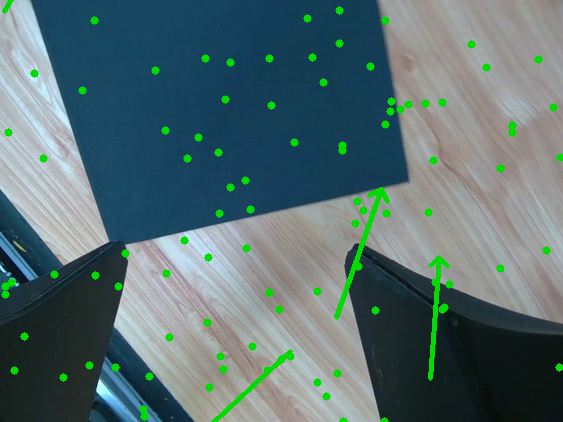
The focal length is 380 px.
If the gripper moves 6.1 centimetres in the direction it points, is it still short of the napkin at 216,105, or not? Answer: yes
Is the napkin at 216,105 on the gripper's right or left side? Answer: left
